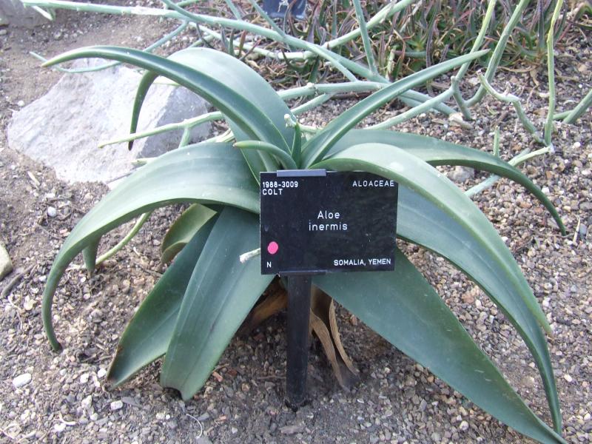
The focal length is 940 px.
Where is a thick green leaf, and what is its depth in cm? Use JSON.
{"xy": [456, 241], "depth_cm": 75.8}
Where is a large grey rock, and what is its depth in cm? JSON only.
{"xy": [98, 122], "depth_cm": 119.9}
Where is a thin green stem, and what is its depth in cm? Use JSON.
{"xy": [116, 63], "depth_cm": 109.1}
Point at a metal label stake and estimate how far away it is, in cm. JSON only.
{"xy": [322, 243], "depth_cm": 71.7}
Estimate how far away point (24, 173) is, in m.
1.117
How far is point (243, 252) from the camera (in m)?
0.778
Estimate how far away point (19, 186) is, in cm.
109.5
